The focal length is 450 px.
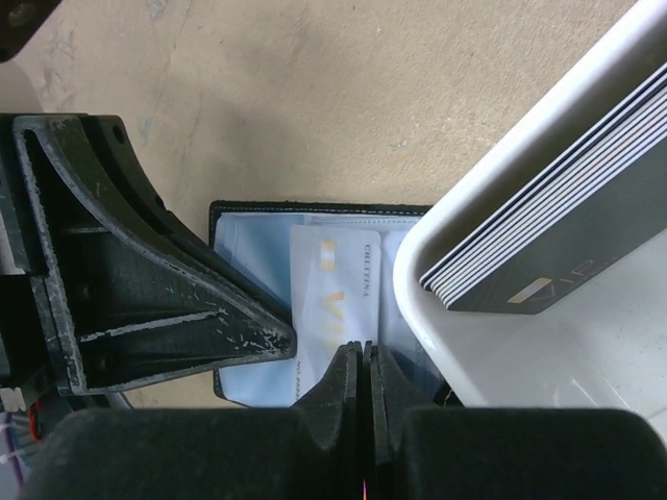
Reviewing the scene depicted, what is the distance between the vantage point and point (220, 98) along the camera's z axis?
0.788 feet

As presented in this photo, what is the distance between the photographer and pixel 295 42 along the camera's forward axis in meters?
0.204

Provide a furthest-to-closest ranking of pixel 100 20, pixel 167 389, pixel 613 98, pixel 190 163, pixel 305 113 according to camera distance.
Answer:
1. pixel 100 20
2. pixel 167 389
3. pixel 190 163
4. pixel 305 113
5. pixel 613 98

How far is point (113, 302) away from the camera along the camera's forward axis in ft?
0.588

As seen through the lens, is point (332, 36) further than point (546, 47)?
Yes

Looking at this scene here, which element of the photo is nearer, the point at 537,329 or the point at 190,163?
the point at 537,329

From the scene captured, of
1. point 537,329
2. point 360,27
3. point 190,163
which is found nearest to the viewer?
point 537,329

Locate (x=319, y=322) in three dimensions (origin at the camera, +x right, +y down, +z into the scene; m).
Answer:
(-0.005, 0.030, 0.187)

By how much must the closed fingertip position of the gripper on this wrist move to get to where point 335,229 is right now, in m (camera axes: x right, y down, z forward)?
(-0.009, -0.046, 0.038)

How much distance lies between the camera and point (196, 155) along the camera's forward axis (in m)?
0.256

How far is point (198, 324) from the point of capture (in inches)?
7.24

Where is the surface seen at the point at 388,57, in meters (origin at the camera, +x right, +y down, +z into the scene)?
(0.021, -0.074, 0.173)

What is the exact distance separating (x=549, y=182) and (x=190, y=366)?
153 mm

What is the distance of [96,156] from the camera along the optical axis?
6.57 inches

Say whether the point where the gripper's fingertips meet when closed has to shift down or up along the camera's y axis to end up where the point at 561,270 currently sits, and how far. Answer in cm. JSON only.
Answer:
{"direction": "up", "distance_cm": 3.2}

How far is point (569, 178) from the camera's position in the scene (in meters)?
0.081

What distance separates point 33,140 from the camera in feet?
0.505

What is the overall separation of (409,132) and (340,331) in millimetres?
82

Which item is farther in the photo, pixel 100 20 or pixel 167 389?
pixel 100 20

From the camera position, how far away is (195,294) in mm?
180

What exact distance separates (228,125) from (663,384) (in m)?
0.214

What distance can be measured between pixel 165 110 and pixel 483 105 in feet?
0.645

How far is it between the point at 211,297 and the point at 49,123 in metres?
0.078

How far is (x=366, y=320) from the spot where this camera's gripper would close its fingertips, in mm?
31

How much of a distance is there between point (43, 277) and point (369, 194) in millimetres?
120

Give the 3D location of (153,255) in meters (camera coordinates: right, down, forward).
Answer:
(-0.064, 0.002, 0.169)

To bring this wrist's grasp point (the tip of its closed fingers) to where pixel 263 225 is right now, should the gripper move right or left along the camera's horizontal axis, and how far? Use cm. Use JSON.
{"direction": "left", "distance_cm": 4.1}
